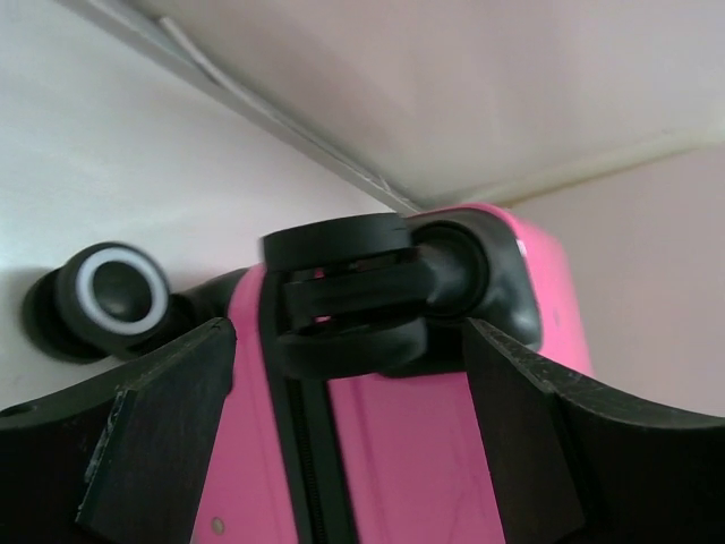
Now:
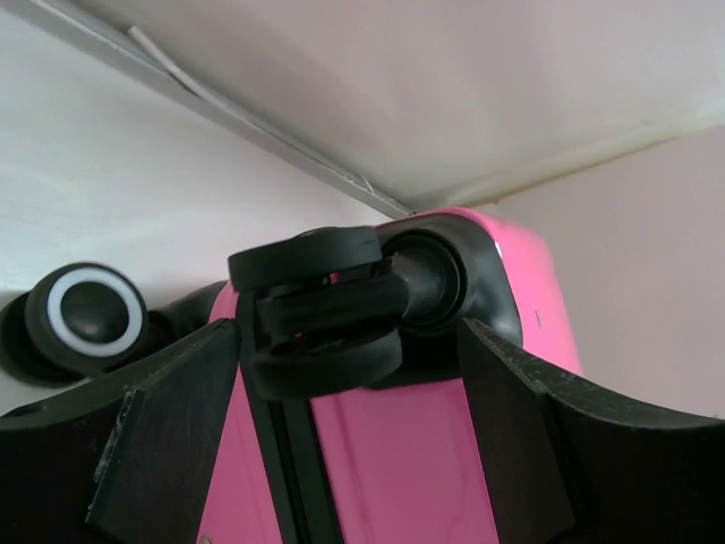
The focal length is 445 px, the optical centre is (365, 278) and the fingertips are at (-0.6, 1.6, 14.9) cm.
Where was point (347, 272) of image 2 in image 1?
[374, 259]
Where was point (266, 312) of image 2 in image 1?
[293, 294]
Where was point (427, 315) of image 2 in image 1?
[451, 305]
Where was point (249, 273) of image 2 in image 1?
[280, 254]
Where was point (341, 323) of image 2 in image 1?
[368, 307]
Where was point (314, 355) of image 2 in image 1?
[343, 336]
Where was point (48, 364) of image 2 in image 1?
[76, 340]
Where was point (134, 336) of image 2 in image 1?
[158, 316]
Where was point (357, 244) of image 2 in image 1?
[386, 230]
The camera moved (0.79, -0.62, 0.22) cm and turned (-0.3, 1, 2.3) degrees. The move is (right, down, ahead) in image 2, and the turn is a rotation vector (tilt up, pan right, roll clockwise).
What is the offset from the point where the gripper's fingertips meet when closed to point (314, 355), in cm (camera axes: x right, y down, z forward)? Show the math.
Same point in image 1: (343, 336)
Lens distortion: small
Without the rotation = (343, 336) rotated by (0.3, -1, -2.3) degrees = (338, 335)
Shift in x = 338 - 314 = 24 px
Pixels from centre = 338 - 365 = -27 px
Depth = (focal length × move right - pixels from centre × move ahead) / shift = (445 × 0.79 - (-27) × 0.22) / 24 = (351.55 - (-5.94)) / 24 = 357.49 / 24 = 14.9 cm
Right of the camera = (x - centre x) × depth / focal length = (314 - 365) × 14.9 / 445 = -1.7 cm
Down from the camera = (y - centre y) × depth / focal length = (355 - 278) × 14.9 / 445 = 2.6 cm
From the fingertips = (right, down, depth) - fingertips = (-1.7, 2.6, 14.9) - (-0.6, 1.6, 14.9) = (-1.1, 1.0, 0.0) cm
Between the fingers? yes
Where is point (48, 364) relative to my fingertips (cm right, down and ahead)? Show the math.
Same point in image 1: (76, 340)
Lens distortion: small, but the point shifts too little to triangulate reliably
Depth ≈ 21.1 cm
Right of the camera ≈ -15.3 cm
Down from the camera ≈ 4.1 cm
From the fingertips = (right, down, depth) - fingertips = (-15.3, 4.1, 21.1) - (-0.6, 1.6, 14.9) = (-14.7, 2.5, 6.2) cm
Between the fingers? no
